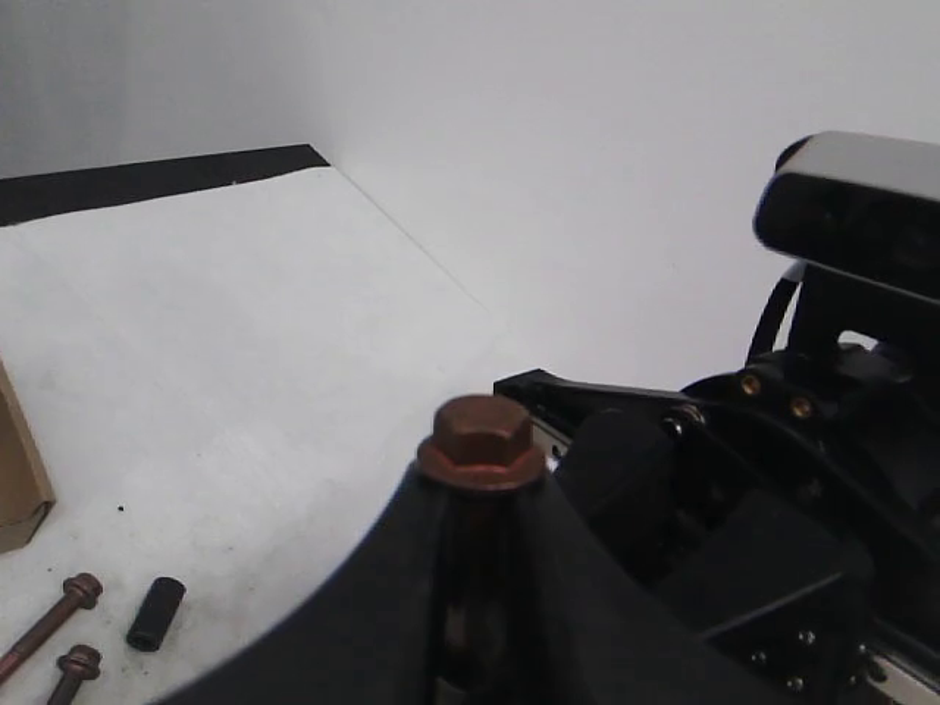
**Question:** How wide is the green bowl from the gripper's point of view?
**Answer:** Not in this picture

